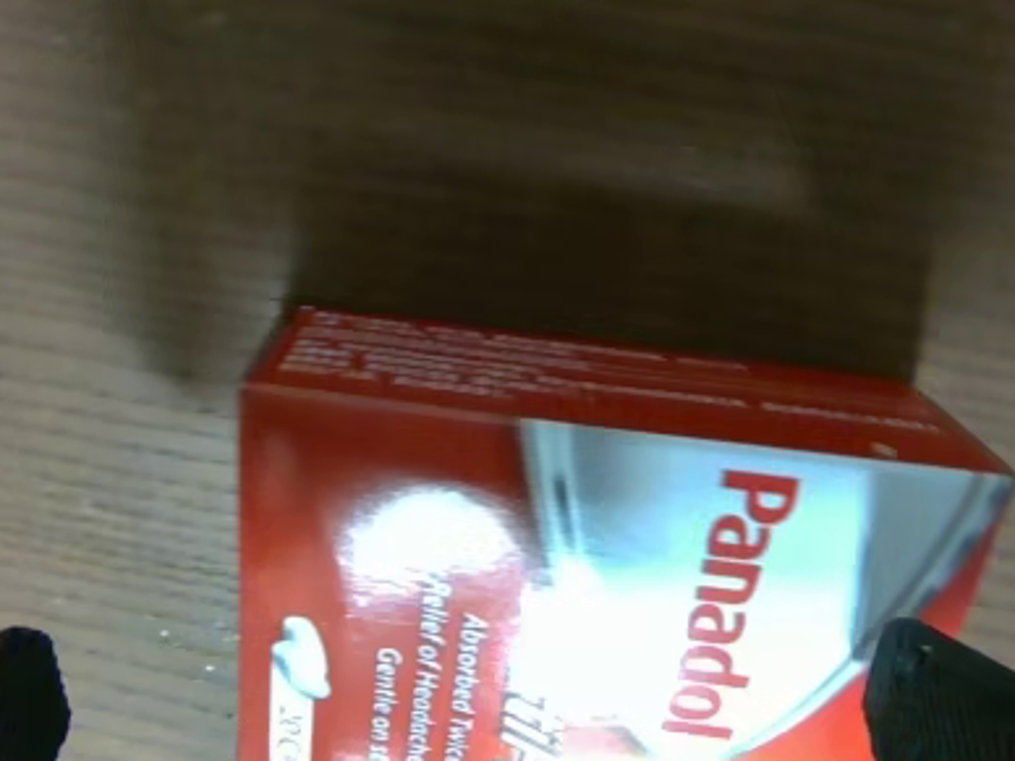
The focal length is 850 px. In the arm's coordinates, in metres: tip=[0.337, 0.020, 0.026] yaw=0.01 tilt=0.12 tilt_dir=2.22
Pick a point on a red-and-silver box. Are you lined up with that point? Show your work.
Red-and-silver box: pixel (589, 545)
Going straight down, the gripper lands at: (439, 636)
Error right in the image ≈ 0.016 m
Error up in the image ≈ 0.014 m
Image right, in the arm's axes = (cos(yaw), sin(yaw)) = (cos(0.01), sin(0.01)) = (1.000, 0.010)
Image up, in the arm's axes = (-sin(yaw), cos(yaw)) = (-0.010, 1.000)
Move = error right × image right + error up × image up = 0.016 × (1.000, 0.010) + 0.014 × (-0.010, 1.000) = (0.016, 0.014) m
New position = tip + move = (0.337, 0.020) + (0.016, 0.014) = (0.353, 0.034) m
Length of the move = √(0.016² + 0.014²) = 0.021 m
Lined up (within 0.02 m)? 0.021 ≥ 0.02, so no
